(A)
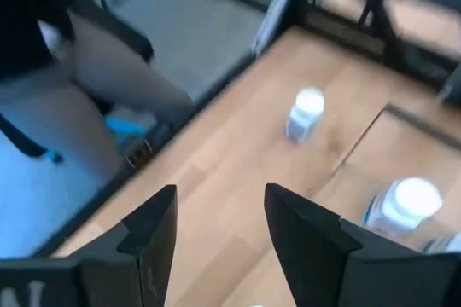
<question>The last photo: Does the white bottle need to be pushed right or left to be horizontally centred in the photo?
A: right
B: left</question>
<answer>B</answer>
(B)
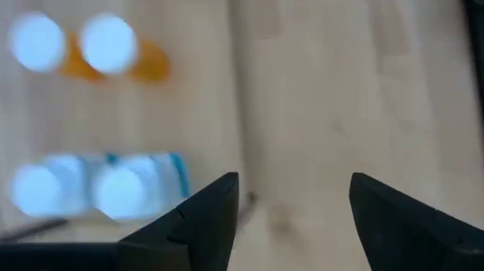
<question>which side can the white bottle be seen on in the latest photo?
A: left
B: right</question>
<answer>A</answer>
